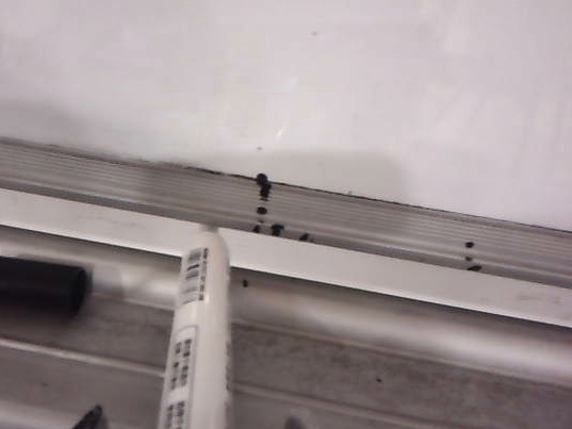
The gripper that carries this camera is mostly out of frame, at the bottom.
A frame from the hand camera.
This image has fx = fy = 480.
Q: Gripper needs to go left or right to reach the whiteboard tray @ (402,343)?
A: Hmm, right.
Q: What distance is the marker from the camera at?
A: 0.10 m, roughly.
